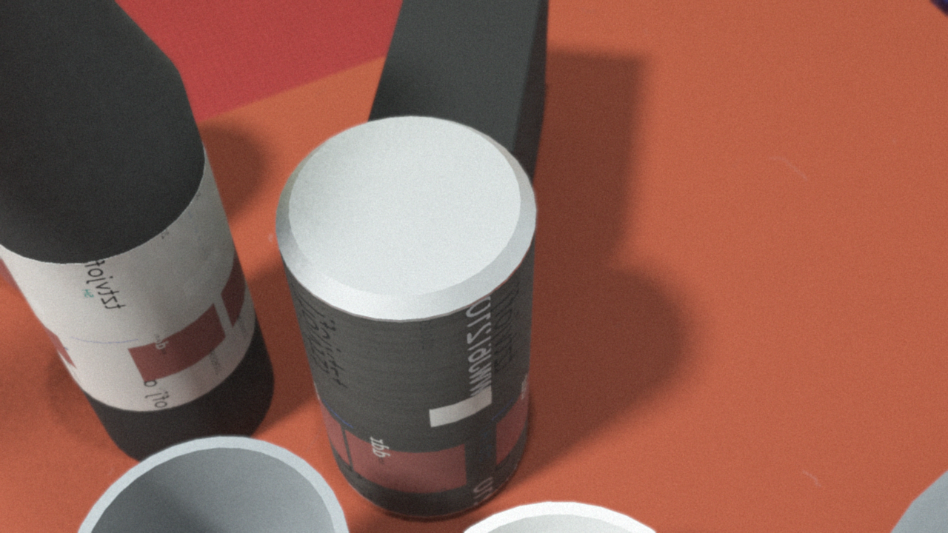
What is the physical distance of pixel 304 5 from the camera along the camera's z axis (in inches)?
75.10

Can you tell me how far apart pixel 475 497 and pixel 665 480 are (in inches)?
2.51

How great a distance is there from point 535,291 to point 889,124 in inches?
6.65

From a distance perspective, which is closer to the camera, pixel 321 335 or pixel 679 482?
pixel 321 335

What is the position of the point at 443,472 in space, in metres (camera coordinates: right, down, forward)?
(-0.009, 0.061, 0.331)

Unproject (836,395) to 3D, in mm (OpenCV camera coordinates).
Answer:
(124, 44, 383)

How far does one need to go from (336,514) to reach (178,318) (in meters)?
0.082

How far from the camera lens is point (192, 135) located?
28.5cm

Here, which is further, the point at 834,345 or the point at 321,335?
the point at 834,345

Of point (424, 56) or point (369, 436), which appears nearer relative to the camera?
point (369, 436)

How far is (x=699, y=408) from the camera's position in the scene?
38.1cm

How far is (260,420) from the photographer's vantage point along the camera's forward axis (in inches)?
14.93

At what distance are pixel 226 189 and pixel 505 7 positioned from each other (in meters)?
0.142

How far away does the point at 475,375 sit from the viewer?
11.55 inches

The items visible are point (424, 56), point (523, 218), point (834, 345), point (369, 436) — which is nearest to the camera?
point (523, 218)

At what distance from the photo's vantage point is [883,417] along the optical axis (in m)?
0.378

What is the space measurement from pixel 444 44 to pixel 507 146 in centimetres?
4.9

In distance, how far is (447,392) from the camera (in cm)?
29.4

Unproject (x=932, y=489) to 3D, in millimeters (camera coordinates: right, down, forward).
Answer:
(138, 67, 337)

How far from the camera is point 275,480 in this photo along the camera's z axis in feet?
0.920

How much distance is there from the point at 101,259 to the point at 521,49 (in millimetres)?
151

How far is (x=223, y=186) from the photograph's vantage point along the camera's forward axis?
1.457ft

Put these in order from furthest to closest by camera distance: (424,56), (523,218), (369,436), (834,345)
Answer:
1. (834,345)
2. (424,56)
3. (369,436)
4. (523,218)
